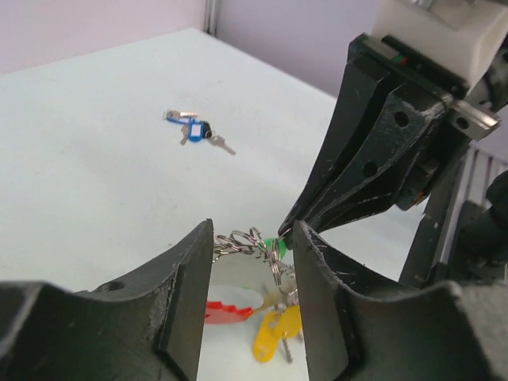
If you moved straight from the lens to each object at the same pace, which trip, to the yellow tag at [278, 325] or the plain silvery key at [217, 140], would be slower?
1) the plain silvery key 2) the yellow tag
1

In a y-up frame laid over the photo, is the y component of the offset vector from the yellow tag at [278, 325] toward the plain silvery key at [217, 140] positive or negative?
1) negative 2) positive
2

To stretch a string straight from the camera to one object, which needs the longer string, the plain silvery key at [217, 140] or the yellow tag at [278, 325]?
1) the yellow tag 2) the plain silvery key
2

